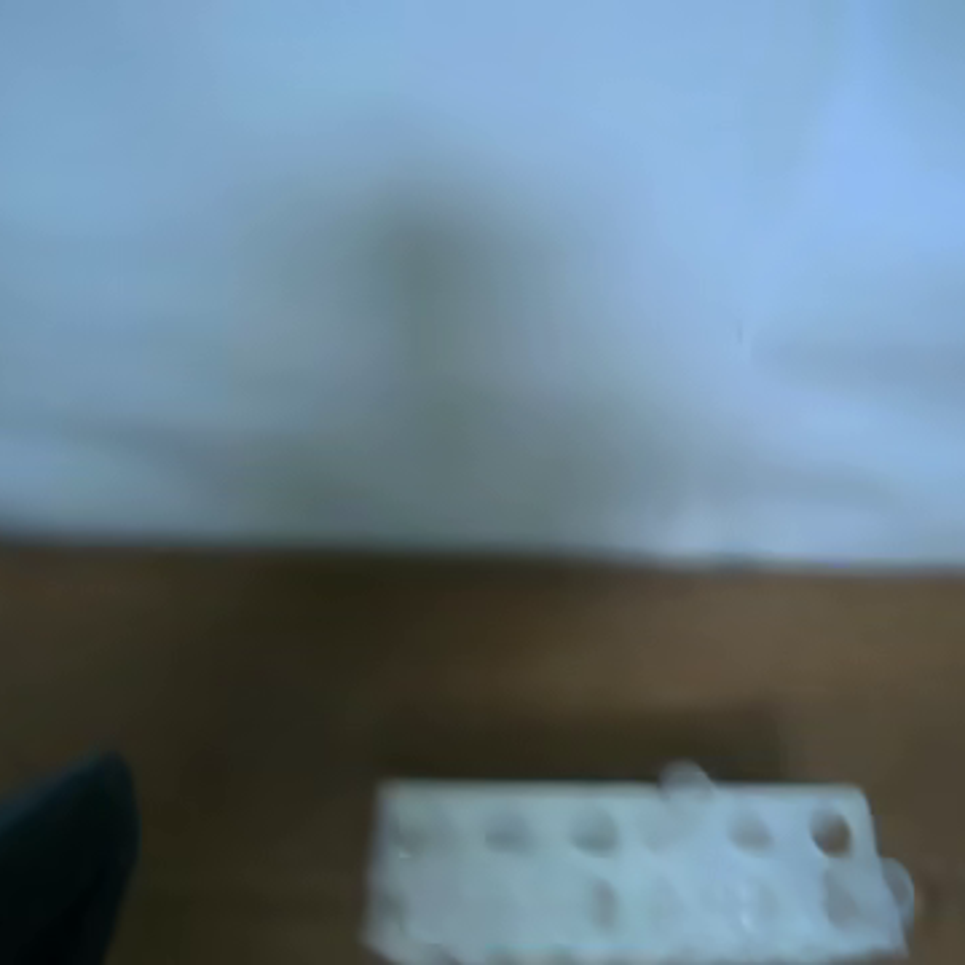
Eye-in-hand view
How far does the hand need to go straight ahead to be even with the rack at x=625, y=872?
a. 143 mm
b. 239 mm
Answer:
a. 143 mm
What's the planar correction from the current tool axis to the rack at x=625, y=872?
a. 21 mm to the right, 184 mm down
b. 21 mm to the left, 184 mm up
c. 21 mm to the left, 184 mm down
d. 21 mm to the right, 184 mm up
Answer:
a. 21 mm to the right, 184 mm down
